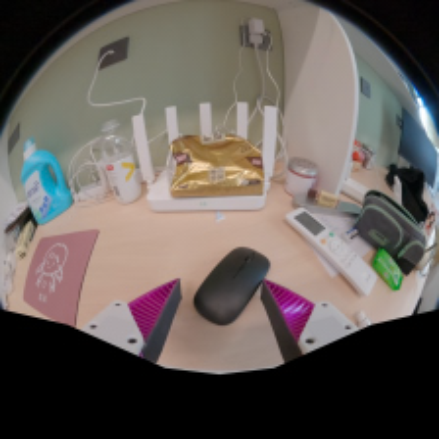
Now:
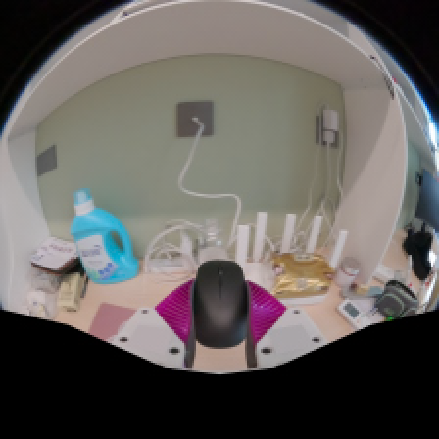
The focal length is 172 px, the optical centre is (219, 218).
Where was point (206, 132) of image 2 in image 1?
[121, 57]
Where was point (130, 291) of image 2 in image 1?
[61, 221]
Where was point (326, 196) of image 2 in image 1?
[264, 97]
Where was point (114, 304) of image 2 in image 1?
[48, 236]
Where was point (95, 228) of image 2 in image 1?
[33, 165]
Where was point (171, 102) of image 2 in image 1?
[96, 49]
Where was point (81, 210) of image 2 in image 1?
[26, 155]
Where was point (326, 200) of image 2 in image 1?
[262, 100]
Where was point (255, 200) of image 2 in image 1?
[172, 103]
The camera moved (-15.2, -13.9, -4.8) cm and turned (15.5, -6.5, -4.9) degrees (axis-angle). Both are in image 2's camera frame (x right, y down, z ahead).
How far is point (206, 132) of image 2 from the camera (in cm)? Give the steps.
Same point in image 1: (121, 57)
Lens distortion: too large to triangulate
Estimated depth ~ 37.6 cm
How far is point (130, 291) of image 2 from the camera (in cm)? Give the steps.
Same point in image 1: (61, 221)
Lens distortion: too large to triangulate
Estimated depth ~ 39.7 cm
